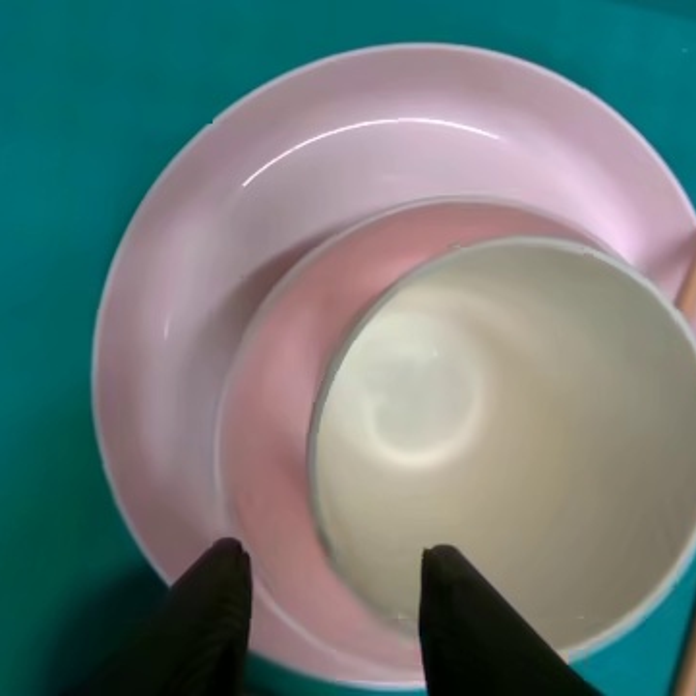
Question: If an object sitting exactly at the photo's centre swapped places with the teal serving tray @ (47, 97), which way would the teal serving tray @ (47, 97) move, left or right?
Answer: right

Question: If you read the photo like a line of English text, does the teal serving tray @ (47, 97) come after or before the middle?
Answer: before

